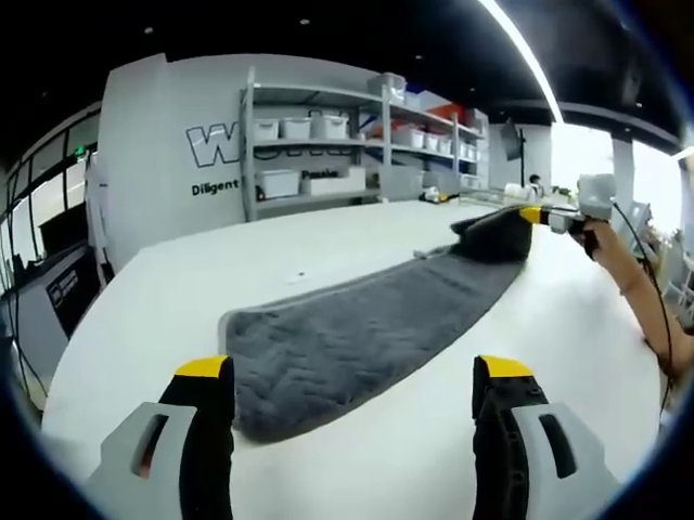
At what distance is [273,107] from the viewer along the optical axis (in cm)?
210.8

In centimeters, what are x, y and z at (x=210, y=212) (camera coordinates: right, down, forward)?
(-151.3, -49.8, 210.8)

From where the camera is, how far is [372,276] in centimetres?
36.8

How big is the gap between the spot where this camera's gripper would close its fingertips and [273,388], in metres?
0.077

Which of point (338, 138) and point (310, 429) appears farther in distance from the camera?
point (338, 138)

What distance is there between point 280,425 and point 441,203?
130.9cm

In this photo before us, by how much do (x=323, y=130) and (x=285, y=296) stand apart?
2118 mm

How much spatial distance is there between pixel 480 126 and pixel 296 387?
210.27 inches

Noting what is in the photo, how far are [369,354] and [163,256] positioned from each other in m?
0.670

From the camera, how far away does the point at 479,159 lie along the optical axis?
397.6 cm

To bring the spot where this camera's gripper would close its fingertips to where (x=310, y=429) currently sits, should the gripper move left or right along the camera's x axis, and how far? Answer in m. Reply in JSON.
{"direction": "left", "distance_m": 0.027}

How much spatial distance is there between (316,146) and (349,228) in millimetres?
2296

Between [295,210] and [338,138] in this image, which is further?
[295,210]

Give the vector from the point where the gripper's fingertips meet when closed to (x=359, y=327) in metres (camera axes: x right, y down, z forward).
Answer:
(0.011, 0.024, 0.119)

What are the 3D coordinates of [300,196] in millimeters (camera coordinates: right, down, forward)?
(-501, -616, 2172)

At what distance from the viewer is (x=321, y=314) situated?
263mm

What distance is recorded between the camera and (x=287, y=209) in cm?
255.3

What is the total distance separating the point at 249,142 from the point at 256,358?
75.13 inches

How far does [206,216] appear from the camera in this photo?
2086 mm

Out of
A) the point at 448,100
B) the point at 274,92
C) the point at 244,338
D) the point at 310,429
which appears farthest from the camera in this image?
the point at 448,100

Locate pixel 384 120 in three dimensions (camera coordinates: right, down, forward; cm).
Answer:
(36.4, -154.9, 222.8)

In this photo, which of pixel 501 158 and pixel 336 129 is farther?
pixel 501 158

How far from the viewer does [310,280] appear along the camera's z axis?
14.41 inches

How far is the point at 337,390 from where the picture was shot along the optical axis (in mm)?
159

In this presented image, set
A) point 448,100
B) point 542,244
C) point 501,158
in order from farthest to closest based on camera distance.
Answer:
point 501,158, point 448,100, point 542,244

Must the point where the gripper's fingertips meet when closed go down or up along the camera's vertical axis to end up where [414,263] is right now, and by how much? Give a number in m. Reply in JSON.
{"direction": "up", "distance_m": 0.042}

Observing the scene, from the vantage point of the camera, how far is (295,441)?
121 mm
